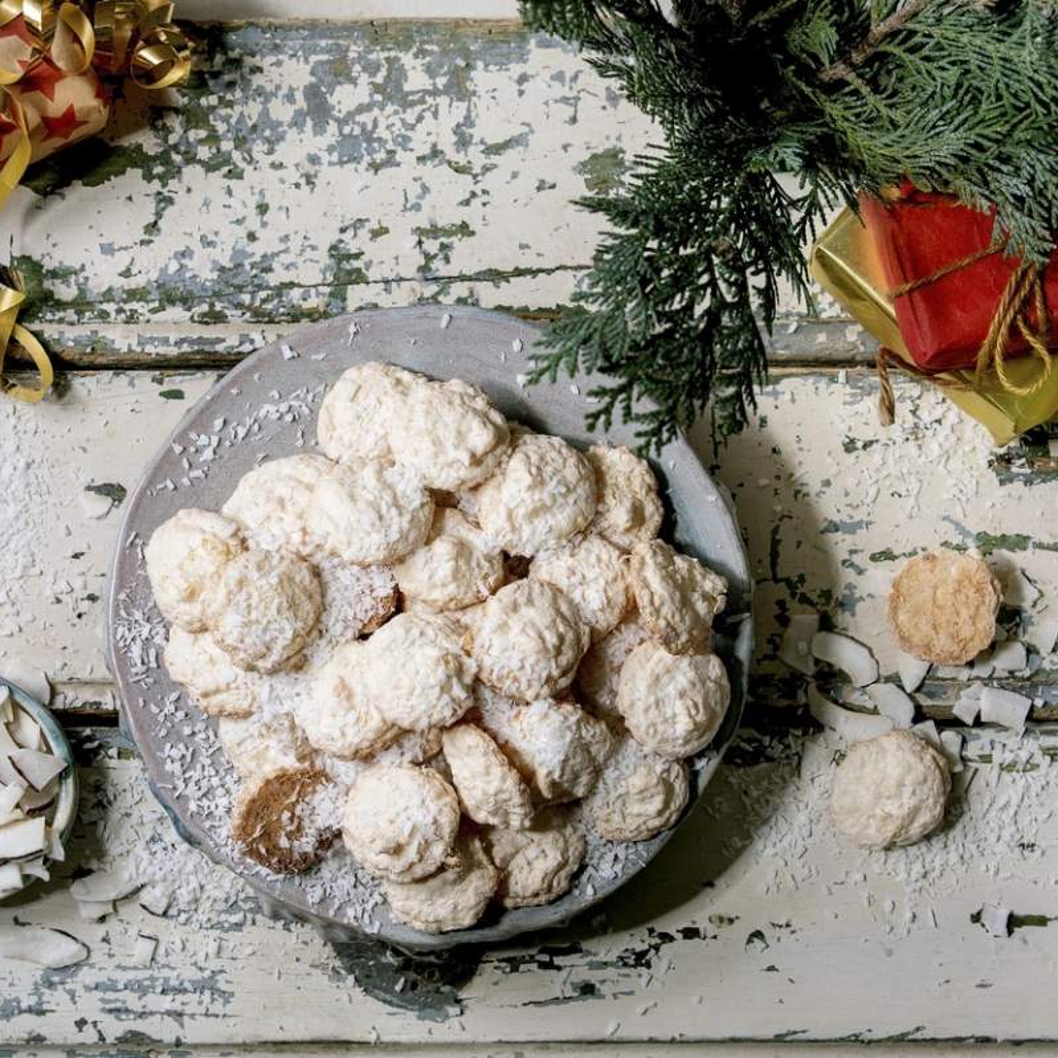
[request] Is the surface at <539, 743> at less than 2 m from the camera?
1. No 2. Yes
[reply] 2
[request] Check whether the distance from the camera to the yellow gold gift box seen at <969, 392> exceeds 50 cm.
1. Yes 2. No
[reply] 1
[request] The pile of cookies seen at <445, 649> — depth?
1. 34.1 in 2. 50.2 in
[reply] 1
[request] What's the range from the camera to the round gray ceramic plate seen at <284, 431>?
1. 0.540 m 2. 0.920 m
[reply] 2
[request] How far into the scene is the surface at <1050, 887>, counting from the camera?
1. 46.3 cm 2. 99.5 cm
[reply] 2
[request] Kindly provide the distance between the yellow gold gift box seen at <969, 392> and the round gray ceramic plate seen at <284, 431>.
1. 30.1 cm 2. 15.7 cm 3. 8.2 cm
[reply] 1
